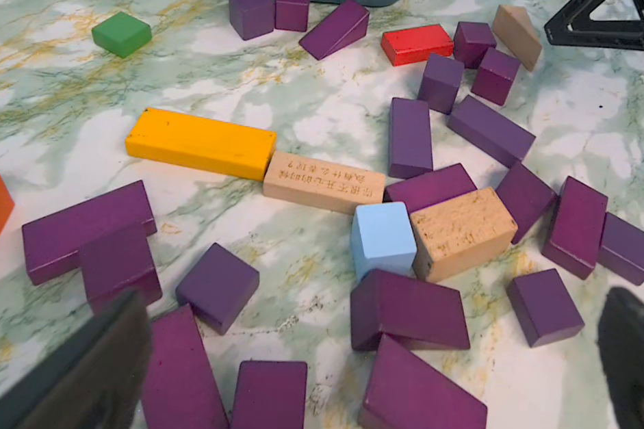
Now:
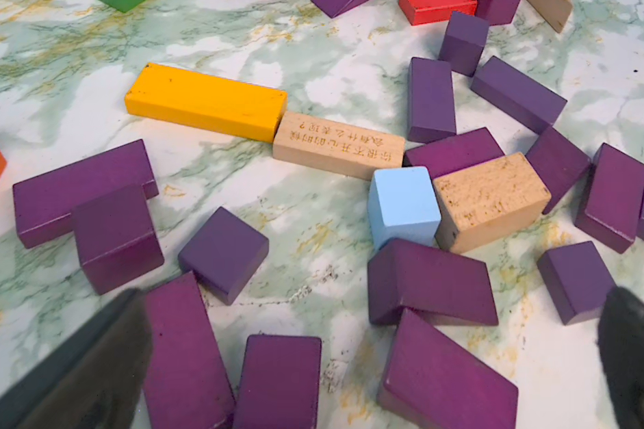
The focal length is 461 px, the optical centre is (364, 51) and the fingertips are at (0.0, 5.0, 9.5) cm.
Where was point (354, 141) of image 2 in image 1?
[338, 179]
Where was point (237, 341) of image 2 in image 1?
[230, 368]
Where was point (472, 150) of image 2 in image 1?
[447, 185]
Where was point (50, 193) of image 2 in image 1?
[56, 232]
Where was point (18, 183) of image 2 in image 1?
[26, 223]
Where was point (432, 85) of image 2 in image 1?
[411, 124]
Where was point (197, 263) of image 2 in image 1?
[193, 296]
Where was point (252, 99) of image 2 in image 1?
[244, 140]
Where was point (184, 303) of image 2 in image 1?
[181, 333]
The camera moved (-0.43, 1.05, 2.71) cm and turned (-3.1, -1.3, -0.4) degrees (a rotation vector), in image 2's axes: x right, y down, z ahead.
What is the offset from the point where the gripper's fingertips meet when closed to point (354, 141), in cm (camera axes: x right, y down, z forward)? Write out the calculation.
Same point in image 1: (338, 179)
Lens distortion: small, but non-square pixels can throw off triangulation
Depth: about 27.3 cm
Right of the camera: about -0.6 cm
Down from the camera: about 5.0 cm
From the fingertips = (right, down, depth) - fingertips = (-0.6, 5.0, 27.3) - (0.0, 5.0, 9.5) = (-0.6, 0.0, 17.8) cm
Between the fingers? no
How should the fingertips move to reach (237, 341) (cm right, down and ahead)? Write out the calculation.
Same point in image 1: (230, 368)
Lens distortion: small, but non-square pixels can throw off triangulation
Depth: about 20.5 cm
Right of the camera: about -5.7 cm
Down from the camera: about 12.2 cm
From the fingertips = (right, down, depth) - fingertips = (-5.7, 12.2, 20.5) - (0.0, 5.0, 9.5) = (-5.7, 7.2, 11.0) cm
Between the fingers? no
